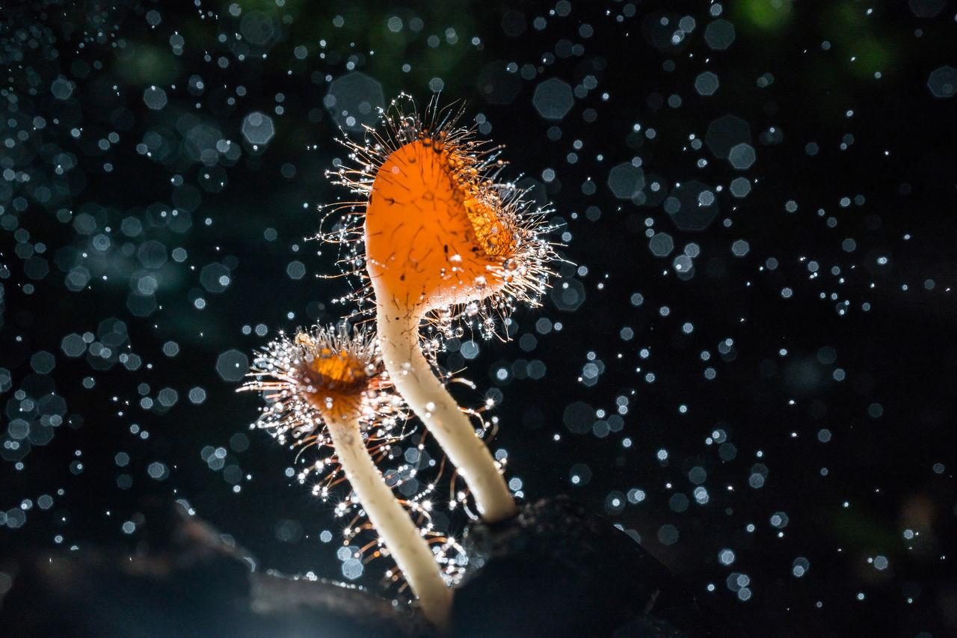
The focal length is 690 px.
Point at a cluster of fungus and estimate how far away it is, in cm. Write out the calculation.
Position in the image: (412, 286)
Endpoints: (427, 616), (442, 110)
Apparent span = √((442 - 427)² + (616 - 110)²) = 506 px
True span ≈ 4.9 cm
Depth = focal length × true span / apparent span = 690 × 4.9 / 506 = 6.7 cm
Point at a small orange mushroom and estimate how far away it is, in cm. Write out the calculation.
Position in the image: (444, 262)
Endpoints: (430, 108), (487, 518)
Apparent span = √((487 - 430)² + (518 - 108)²) = 414 px
True span ≈ 4.0 cm
Depth = focal length × true span / apparent span = 690 × 4.0 / 414 = 6.7 cm
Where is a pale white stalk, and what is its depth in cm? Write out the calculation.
Position in the image: (439, 410)
Endpoints: (378, 303), (505, 517)
Apparent span = √((505 - 378)² + (517 - 303)²) = 249 px
True span ≈ 2.4 cm
Depth = focal length × true span / apparent span = 690 × 2.4 / 249 = 6.7 cm
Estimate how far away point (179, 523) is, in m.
0.067
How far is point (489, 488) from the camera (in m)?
0.067
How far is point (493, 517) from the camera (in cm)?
6.7
